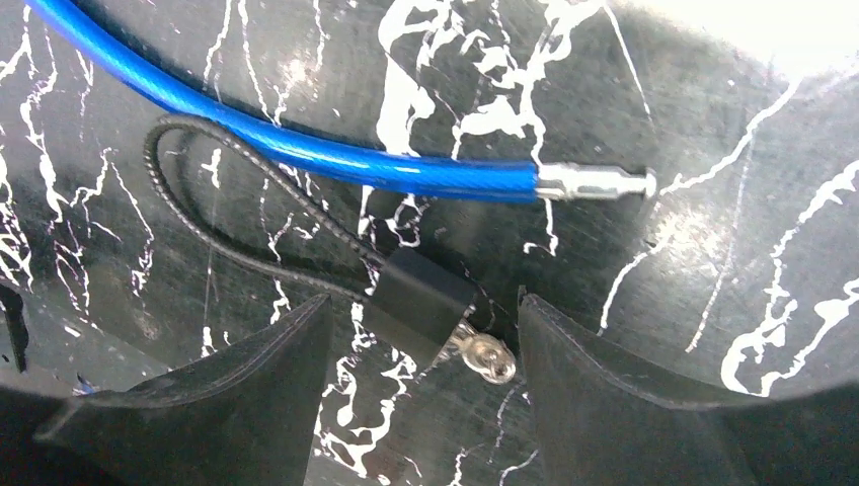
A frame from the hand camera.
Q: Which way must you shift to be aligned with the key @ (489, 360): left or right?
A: right
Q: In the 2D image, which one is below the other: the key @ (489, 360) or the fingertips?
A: the key @ (489, 360)
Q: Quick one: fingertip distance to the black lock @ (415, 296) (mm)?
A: 7
